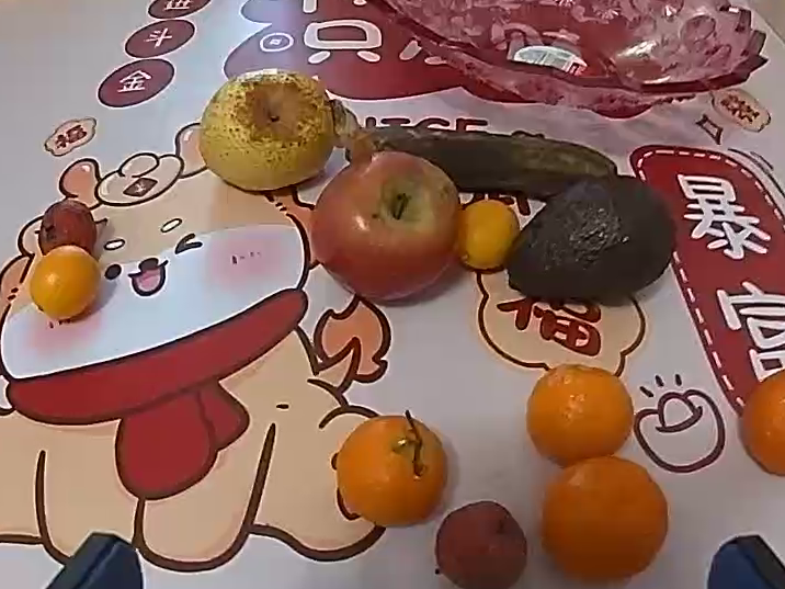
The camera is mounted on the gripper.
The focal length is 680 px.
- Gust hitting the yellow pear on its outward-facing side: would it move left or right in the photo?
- right
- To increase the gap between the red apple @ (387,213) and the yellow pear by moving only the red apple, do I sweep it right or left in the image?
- right
